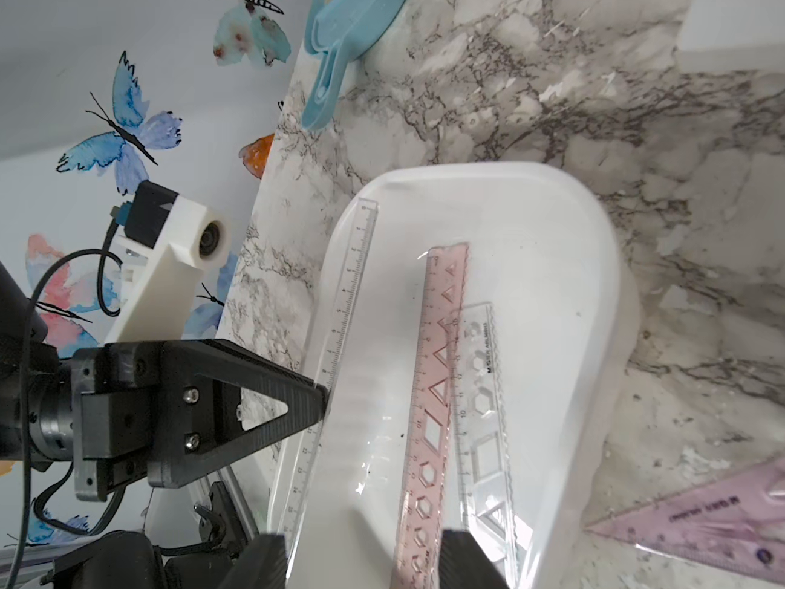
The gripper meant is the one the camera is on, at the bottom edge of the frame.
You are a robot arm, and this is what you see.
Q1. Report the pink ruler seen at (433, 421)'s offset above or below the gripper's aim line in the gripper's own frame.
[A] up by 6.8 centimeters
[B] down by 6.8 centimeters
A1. [B] down by 6.8 centimeters

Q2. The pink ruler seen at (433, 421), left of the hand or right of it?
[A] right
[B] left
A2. [A] right

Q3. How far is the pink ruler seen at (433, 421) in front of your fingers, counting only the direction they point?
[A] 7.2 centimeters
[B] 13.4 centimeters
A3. [B] 13.4 centimeters

